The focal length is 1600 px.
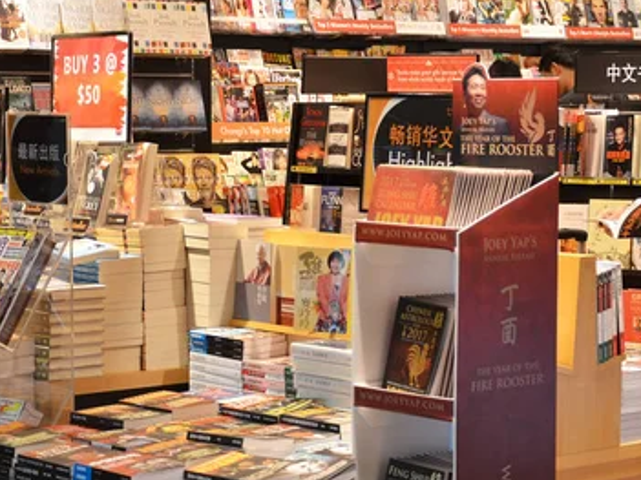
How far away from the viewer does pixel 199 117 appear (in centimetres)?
908

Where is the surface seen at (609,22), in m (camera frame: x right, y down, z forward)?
(2.09, -1.58, 11.57)

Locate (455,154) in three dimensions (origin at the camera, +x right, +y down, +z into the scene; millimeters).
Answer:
(318, -202, 3757)

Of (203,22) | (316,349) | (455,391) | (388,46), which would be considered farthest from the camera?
(388,46)

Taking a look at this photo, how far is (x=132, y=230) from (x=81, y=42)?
89 cm

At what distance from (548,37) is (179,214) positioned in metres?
6.44

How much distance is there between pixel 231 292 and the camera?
16.4 feet

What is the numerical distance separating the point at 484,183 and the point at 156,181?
202cm

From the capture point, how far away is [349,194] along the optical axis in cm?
557

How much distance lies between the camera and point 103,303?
4.72 meters

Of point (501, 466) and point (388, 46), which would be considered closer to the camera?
point (501, 466)

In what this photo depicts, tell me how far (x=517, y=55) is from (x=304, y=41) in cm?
176

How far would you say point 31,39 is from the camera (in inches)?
323

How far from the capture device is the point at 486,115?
3.68 meters

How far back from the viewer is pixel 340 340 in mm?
4523

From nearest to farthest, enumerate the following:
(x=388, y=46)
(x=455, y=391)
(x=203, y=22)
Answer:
(x=455, y=391) < (x=203, y=22) < (x=388, y=46)

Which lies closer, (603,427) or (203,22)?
(603,427)

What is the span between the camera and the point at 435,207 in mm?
3480

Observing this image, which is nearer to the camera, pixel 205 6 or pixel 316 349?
pixel 316 349

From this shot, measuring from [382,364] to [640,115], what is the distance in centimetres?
314

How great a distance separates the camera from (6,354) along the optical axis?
4.51 metres

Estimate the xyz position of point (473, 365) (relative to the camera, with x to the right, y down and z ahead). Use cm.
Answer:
(32, 26, 333)

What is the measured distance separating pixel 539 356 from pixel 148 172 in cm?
196
